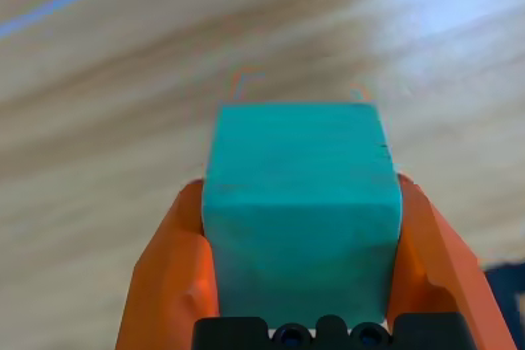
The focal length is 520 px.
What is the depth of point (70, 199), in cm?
19.8
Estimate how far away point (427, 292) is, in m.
0.10
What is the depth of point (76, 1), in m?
0.16
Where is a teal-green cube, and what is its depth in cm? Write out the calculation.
Location: (301, 190)
Edge pixels: (203, 215), (401, 215)
Size in pixels = 401 - 203 = 198 px
True size ≈ 4.1 cm
Depth = focal length × true size / size in pixels = 520 × 4.1 / 198 = 10.8 cm
